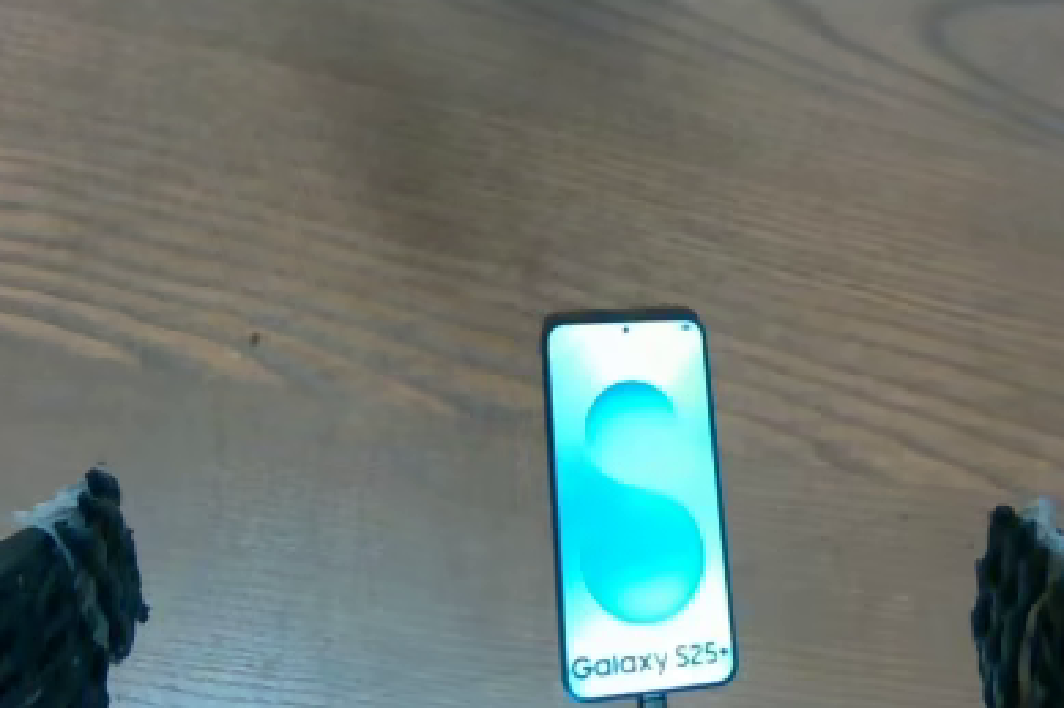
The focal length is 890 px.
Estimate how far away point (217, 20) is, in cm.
40.4
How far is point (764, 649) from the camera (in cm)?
38.8
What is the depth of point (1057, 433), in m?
0.444
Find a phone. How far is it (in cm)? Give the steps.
Pixel: (641, 539)
Edges: (616, 313), (653, 691)
Size in the image = √((653 - 616)² + (691 - 313)²) = 380 px
Real size ≈ 16.0 cm
Depth = focal length × real size / size in the image = 890 × 16.0 / 380 = 37.5 cm
